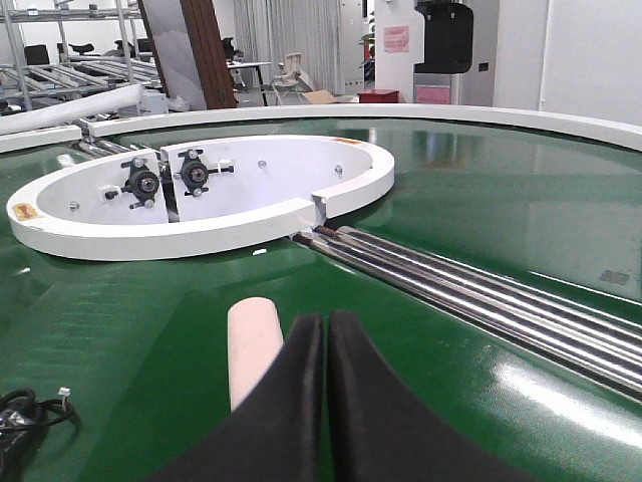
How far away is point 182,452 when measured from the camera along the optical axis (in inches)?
12.98

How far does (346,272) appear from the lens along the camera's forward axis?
1.851 ft

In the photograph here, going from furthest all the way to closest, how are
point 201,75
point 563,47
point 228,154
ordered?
point 563,47 > point 201,75 > point 228,154

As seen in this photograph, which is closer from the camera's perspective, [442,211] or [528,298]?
[528,298]

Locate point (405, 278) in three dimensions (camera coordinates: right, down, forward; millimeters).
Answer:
(93, 60, 541)

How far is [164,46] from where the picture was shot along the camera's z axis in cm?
219.8

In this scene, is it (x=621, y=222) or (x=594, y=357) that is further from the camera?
(x=621, y=222)

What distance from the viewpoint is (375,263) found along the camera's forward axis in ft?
1.914

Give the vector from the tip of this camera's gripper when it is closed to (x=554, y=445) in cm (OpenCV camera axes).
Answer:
(14.8, 11.1, 19.6)

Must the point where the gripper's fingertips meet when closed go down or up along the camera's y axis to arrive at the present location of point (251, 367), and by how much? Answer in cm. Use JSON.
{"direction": "down", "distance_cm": 6.2}

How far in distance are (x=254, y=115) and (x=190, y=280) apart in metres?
1.231

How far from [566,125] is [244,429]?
1.301 meters

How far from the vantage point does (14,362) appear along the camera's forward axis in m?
0.435

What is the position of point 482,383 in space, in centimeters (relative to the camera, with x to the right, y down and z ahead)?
(12.2, 12.0, 37.6)

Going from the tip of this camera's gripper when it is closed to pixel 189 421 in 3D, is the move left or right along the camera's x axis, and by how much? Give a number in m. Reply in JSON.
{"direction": "left", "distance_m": 0.095}

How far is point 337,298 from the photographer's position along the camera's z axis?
0.510 m

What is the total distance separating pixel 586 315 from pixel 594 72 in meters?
3.303

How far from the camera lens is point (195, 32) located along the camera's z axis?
194.9 centimetres

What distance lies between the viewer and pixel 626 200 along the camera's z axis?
0.744m

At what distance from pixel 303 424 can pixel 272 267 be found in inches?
20.31

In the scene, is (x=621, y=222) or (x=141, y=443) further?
(x=621, y=222)

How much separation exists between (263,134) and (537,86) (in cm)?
271.3

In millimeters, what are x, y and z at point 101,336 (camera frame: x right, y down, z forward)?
(-206, 106, 466)

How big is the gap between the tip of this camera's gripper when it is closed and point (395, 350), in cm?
31.6

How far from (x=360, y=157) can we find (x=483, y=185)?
24.5cm

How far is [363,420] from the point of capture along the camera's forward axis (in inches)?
2.85

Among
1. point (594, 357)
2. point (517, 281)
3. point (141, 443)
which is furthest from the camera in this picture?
point (517, 281)
